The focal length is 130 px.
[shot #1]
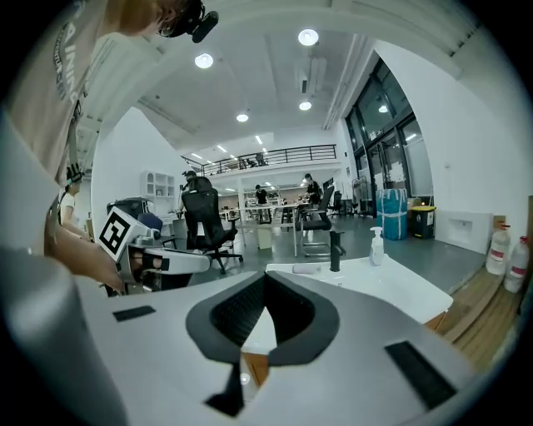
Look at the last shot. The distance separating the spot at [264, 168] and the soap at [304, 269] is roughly 6.26 metres.
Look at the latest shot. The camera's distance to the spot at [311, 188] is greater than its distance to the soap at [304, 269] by 2.88 metres.
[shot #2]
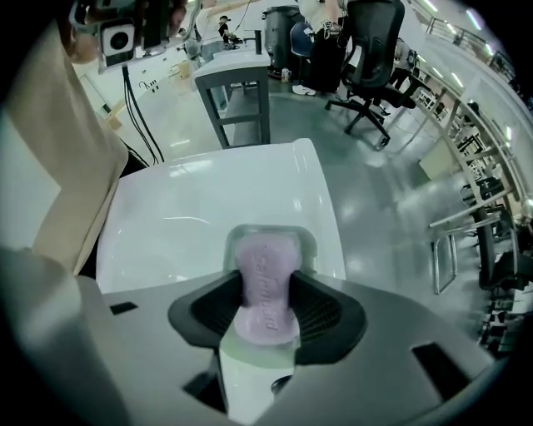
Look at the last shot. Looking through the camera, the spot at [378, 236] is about 0.60 metres away.
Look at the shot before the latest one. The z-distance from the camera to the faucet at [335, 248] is 0.45 metres.
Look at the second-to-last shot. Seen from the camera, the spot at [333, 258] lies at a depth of 0.47 metres.
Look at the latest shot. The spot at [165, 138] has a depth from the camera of 1.37 metres.
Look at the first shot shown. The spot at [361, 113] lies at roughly 3.41 metres from the camera.
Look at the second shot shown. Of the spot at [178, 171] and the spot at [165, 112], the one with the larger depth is the spot at [165, 112].
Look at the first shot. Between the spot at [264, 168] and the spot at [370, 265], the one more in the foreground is the spot at [370, 265].
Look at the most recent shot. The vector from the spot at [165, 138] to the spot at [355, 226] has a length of 2.38 metres.
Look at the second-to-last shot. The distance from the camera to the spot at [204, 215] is 1.35 metres.
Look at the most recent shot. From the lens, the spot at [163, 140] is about 1.37 metres away.
